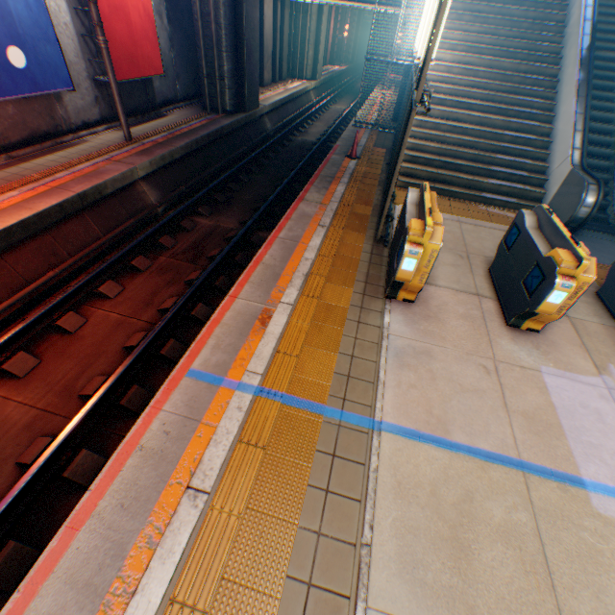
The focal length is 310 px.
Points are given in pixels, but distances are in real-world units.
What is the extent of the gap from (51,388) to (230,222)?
19.6ft

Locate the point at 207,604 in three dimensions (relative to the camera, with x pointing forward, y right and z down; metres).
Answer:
(2.30, -0.75, 2.22)

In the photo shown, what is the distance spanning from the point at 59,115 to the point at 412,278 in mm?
10758

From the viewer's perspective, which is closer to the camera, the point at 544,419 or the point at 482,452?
the point at 482,452

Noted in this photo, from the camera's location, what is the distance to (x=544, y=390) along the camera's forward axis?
160 inches

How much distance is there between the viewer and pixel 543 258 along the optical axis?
4.41 metres

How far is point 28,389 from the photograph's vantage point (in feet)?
15.4

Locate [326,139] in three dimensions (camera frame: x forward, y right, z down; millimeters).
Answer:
(16078, 980, -8768)

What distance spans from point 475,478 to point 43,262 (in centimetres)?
823

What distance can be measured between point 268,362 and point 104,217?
254 inches

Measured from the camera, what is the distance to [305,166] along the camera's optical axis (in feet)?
41.4

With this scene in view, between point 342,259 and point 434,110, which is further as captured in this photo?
point 434,110

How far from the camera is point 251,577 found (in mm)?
2447

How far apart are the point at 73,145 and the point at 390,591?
12.1 m

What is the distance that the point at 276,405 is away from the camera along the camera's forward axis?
140 inches

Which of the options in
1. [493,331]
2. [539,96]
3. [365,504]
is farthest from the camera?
[539,96]

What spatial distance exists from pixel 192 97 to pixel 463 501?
17.5m

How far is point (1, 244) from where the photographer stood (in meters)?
5.62

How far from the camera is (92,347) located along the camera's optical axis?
5.37m

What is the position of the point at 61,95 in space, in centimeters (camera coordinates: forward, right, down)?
(866, -691, -596)

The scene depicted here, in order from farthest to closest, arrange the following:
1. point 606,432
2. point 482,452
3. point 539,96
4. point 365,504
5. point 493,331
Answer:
point 539,96, point 493,331, point 606,432, point 482,452, point 365,504

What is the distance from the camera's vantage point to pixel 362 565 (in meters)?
2.57

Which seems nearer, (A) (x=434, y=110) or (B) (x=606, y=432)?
(B) (x=606, y=432)
